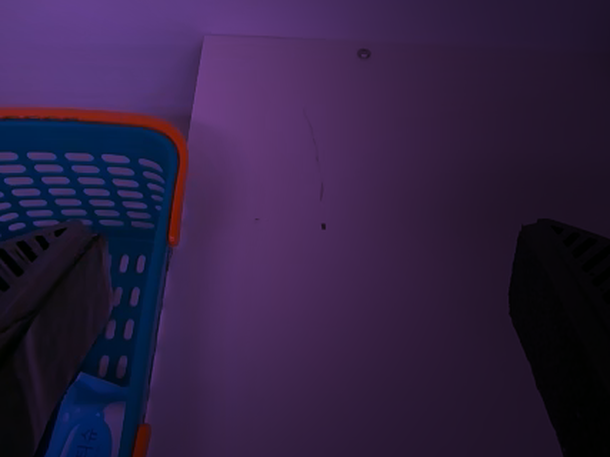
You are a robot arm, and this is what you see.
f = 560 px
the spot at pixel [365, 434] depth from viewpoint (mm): 421
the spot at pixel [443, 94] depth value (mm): 560
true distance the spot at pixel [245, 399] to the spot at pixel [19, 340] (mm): 364
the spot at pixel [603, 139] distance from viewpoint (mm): 539
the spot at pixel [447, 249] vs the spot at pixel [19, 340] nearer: spot at pixel [19, 340]
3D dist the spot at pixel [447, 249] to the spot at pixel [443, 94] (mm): 174
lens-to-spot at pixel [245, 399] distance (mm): 432
